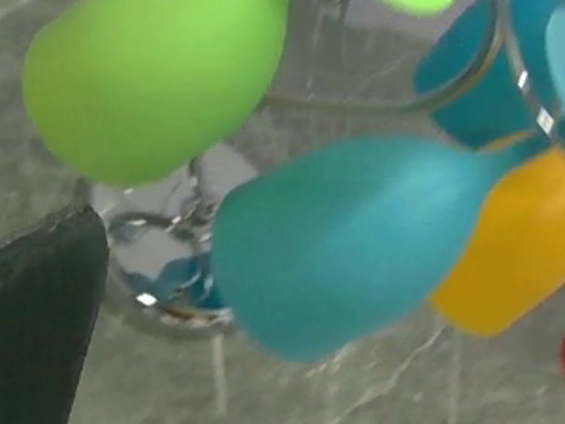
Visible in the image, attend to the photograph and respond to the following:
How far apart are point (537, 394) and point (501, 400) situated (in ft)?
0.148

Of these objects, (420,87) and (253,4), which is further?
(420,87)

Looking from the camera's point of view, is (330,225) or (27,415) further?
(330,225)

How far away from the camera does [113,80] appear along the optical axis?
30.5 cm

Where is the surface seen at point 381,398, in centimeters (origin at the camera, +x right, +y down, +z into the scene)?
(7.2, 13.1, 59.0)

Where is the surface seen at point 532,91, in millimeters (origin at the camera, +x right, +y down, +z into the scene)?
(77, -37, 242)

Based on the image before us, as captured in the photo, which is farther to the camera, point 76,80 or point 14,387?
point 76,80

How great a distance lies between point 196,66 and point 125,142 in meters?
0.046

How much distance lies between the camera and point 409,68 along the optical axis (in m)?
0.767

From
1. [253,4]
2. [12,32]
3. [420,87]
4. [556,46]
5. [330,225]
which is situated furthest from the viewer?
[12,32]

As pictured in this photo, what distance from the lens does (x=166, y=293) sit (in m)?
0.514

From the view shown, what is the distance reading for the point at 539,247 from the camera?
14.34 inches

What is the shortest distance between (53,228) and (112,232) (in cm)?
38.3

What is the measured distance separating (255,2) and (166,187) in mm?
270

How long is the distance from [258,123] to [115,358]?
0.219 meters

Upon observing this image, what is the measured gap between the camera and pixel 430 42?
803mm

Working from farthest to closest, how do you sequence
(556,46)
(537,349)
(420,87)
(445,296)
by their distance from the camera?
(537,349) > (420,87) > (445,296) > (556,46)

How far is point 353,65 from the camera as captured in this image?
72.6 cm

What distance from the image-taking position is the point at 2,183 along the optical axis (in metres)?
0.509

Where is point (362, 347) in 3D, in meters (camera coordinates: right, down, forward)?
(0.060, 0.097, 0.600)

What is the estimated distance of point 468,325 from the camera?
15.68 inches

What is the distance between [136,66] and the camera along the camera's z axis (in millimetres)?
298

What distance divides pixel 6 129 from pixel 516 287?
0.328 m
